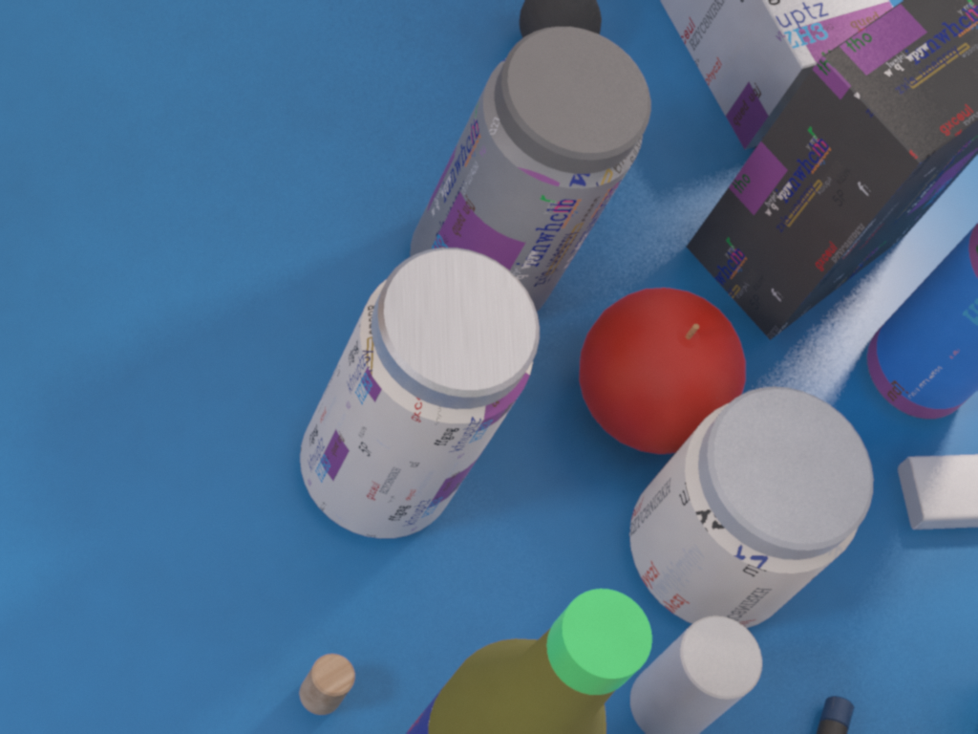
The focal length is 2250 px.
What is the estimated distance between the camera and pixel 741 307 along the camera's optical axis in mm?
1061

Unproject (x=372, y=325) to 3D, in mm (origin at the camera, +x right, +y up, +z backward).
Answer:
(-44, 16, -850)

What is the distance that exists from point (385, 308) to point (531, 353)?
58mm

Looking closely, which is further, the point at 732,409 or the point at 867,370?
the point at 867,370

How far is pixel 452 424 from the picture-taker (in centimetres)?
85.3

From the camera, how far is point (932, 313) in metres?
1.002

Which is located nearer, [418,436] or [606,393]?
[418,436]

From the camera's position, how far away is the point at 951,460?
3.414 ft

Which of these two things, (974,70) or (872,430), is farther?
(872,430)

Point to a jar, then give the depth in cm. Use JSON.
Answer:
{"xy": [752, 507], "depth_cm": 90.4}

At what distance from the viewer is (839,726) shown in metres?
0.967

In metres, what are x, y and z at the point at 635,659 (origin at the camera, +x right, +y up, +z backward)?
(0.047, -0.093, -0.713)

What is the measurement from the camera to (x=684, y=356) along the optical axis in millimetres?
963

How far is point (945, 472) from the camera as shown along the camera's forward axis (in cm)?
103.7

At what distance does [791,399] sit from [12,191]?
35.1 centimetres

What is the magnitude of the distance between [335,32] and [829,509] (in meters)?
0.341

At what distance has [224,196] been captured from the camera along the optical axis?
3.329 ft

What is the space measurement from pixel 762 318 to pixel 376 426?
254mm
